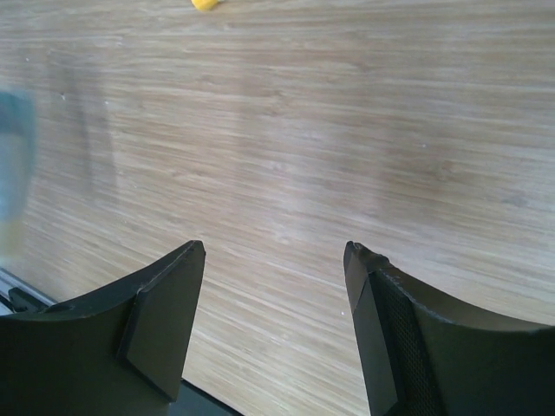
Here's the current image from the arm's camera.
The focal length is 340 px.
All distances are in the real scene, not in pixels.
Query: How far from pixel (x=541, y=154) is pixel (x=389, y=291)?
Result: I get 0.119 m.
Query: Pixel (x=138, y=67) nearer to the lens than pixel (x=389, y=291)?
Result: No.
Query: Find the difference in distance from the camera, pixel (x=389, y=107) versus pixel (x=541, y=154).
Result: by 0.027 m
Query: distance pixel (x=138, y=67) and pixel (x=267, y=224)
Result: 0.161 m or so.
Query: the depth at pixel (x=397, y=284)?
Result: Somewhere near 0.094 m.
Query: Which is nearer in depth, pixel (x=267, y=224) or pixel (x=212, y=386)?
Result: Pixel (x=267, y=224), by the look of it.
